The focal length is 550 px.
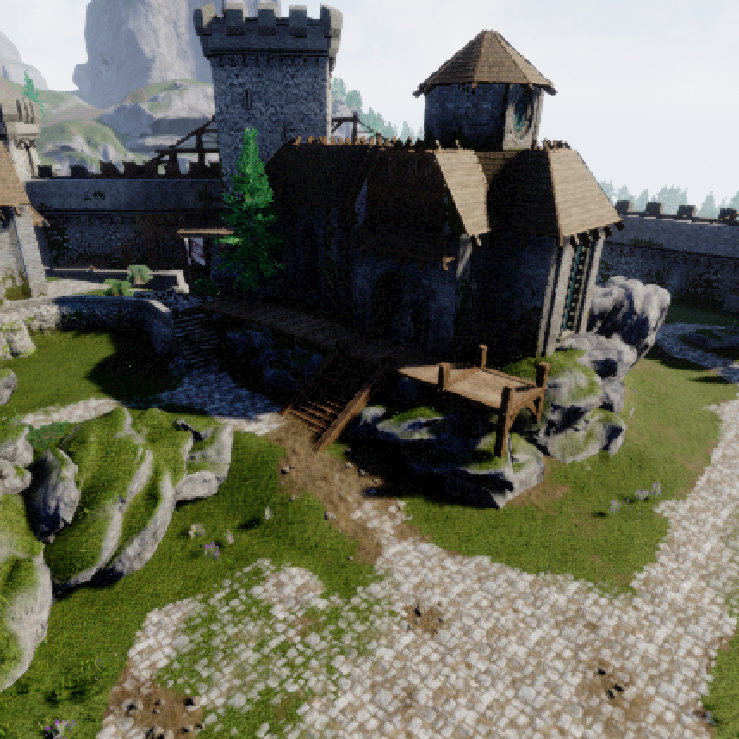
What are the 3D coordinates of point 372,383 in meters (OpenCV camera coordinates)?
(0.12, 0.65, 24.69)

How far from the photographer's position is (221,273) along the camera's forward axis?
35.0 meters

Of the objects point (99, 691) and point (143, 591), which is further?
point (143, 591)

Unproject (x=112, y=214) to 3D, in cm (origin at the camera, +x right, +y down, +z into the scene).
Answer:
(-2457, -1473, 5251)

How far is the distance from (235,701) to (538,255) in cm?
2087

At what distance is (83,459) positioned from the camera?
20.3 m

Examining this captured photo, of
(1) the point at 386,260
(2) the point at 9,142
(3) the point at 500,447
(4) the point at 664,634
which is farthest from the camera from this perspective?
(2) the point at 9,142

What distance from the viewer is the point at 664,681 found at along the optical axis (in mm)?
15376

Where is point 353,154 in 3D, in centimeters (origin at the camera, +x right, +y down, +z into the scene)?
(-93, -1223, 3200)

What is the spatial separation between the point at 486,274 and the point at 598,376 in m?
7.11

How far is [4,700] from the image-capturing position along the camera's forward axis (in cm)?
1365

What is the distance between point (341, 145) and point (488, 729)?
96.8 ft

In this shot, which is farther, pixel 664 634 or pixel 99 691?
pixel 664 634

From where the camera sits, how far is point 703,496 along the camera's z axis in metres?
23.7

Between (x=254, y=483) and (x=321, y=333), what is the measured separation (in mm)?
10227

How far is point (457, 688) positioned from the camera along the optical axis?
14.9 meters

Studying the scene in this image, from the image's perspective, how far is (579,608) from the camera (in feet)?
58.0

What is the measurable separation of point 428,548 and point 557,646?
5393 millimetres

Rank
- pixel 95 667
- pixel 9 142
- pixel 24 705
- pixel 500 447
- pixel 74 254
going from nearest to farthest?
1. pixel 24 705
2. pixel 95 667
3. pixel 500 447
4. pixel 9 142
5. pixel 74 254

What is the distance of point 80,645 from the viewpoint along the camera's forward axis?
15.7 meters

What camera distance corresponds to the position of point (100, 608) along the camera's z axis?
17.0 m

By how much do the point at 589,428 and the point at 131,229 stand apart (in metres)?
46.1

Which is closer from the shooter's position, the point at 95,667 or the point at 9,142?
the point at 95,667
